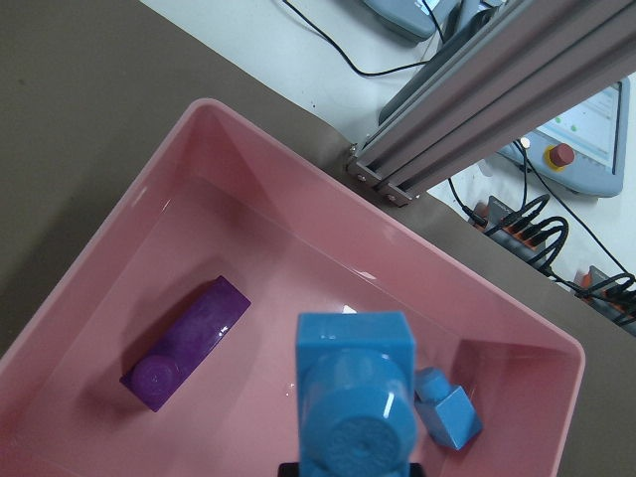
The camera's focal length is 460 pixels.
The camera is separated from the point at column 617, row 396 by 47 cm.
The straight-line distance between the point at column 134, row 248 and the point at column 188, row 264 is 4 cm.
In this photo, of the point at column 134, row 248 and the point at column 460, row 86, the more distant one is the point at column 134, row 248.
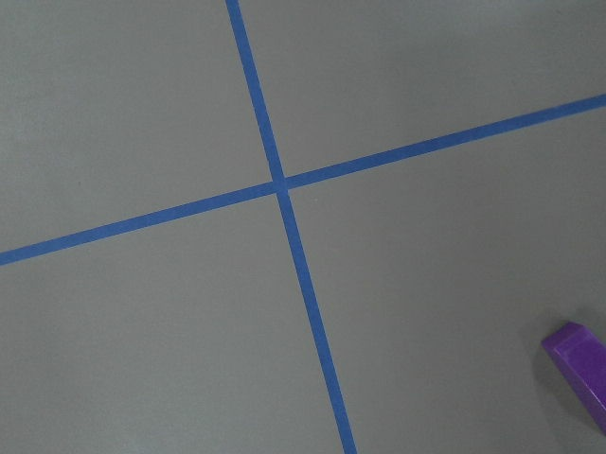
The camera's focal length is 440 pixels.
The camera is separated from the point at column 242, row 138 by 36 cm.
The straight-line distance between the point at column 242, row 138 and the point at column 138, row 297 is 16 cm.
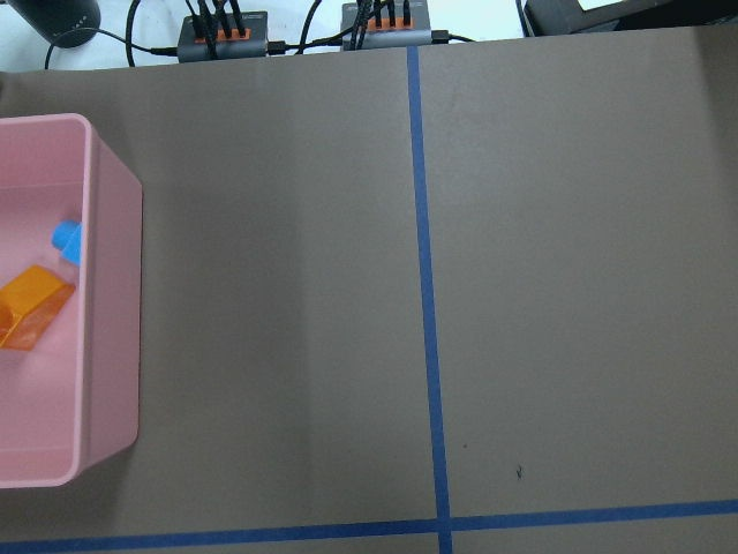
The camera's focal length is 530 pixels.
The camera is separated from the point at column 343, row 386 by 43 cm.
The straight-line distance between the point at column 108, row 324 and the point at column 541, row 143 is 37 cm.
